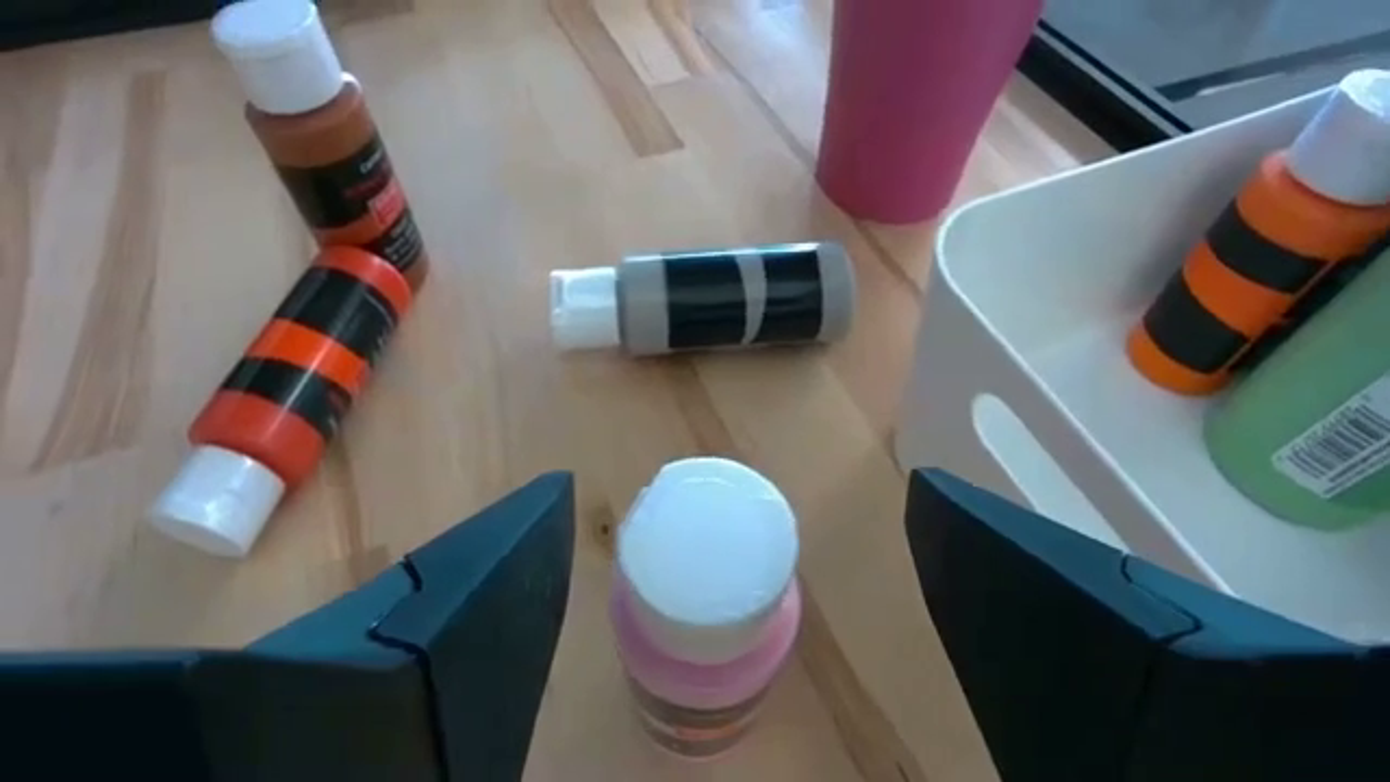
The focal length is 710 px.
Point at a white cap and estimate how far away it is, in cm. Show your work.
Pixel: (209, 511)
Opposite edges: (192, 543), (243, 455)
Apparent span = √((243 − 192)² + (543 − 455)²) = 102 px
Real span ≈ 2.6 cm
Depth = focal length × real span ÷ apparent span = 710 × 2.6 ÷ 102 = 18.1 cm
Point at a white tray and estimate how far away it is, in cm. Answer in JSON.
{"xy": [1034, 413], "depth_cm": 14.6}
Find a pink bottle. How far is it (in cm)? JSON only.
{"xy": [924, 53], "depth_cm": 23.2}
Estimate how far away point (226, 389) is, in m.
0.200
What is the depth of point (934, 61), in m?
0.233
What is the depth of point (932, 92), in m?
0.243
